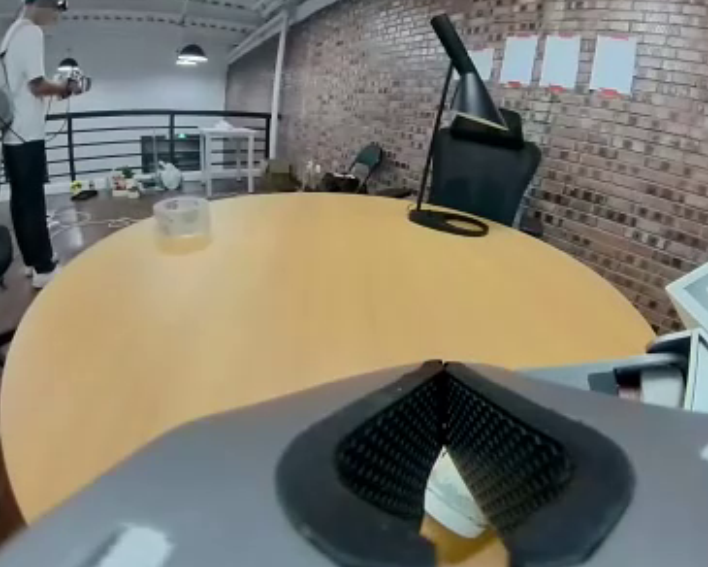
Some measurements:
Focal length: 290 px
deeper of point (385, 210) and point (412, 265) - point (385, 210)
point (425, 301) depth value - 0.417 m
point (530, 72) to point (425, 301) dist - 1.667 m
